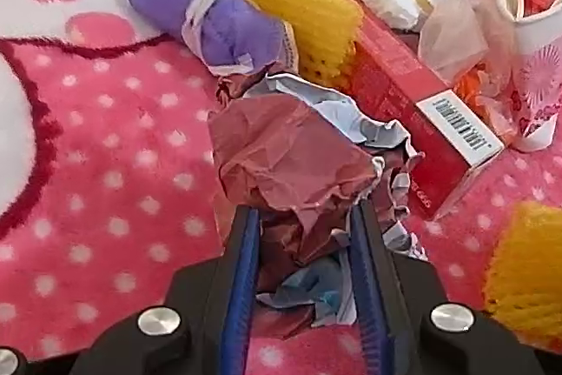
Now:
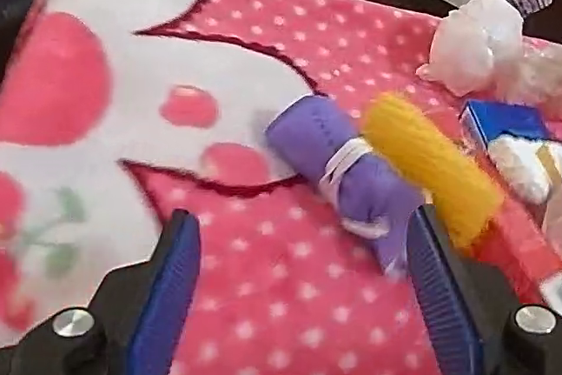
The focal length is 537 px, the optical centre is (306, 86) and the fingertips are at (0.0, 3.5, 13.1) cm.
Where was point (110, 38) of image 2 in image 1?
out of view
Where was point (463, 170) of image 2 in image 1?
out of view
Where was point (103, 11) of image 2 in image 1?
out of view
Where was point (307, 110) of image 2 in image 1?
out of view
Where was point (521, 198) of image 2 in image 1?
[391, 27]
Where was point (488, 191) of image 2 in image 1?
[348, 11]
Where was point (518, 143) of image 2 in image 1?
out of view
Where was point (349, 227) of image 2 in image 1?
[215, 72]
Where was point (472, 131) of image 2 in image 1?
out of view
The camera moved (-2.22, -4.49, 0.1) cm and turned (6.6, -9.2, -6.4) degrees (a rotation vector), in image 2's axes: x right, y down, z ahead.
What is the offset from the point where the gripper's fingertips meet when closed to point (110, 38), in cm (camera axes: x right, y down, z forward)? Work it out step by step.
Match in image 1: out of view, so can't triangulate
Depth by eye ≈ 29.1 cm
Right of the camera ≈ -11.2 cm
Down from the camera ≈ -2.7 cm
Offset = (right, down, depth) - fingertips = (-11.2, -2.7, 29.1) - (0.0, 3.5, 13.1) = (-11.2, -6.2, 16.0) cm
Is that point where the fingertips would close? no
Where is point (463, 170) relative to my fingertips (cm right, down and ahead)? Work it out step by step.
Match in image 1: out of view, so can't triangulate
Depth by eye ≈ 21.6 cm
Right of the camera ≈ 6.5 cm
Down from the camera ≈ 3.5 cm
Offset = (right, down, depth) - fingertips = (6.5, 3.5, 21.6) - (0.0, 3.5, 13.1) = (6.5, 0.0, 8.5) cm
Is that point where the fingertips would close? no
